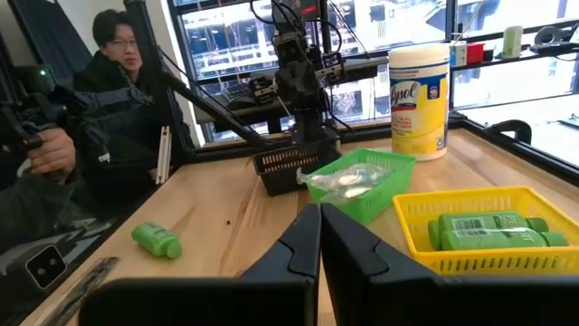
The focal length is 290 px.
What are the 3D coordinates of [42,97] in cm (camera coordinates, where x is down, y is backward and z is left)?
(-15.1, -65.9, 57.1)

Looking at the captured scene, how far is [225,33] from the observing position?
344.5 centimetres

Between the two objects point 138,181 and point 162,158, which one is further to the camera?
point 138,181

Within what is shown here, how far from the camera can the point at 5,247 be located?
756mm

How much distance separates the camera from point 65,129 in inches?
29.33

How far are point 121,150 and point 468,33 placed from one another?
3.879 meters

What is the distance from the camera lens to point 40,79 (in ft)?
2.190

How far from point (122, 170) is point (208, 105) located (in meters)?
0.324

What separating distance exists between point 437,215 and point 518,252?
107 mm

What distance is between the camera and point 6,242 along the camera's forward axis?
29.96 inches

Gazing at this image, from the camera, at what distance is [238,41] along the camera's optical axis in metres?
3.459

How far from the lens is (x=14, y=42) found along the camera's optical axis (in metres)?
2.225

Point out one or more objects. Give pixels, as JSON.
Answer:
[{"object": "person", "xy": [107, 76]}]

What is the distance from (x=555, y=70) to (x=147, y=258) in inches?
177.86

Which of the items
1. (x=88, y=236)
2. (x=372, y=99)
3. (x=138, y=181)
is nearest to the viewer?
(x=88, y=236)

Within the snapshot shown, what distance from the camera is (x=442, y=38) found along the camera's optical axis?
11.249 feet

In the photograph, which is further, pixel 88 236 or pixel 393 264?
pixel 88 236

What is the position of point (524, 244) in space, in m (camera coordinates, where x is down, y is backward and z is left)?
(0.072, -0.258, -0.203)
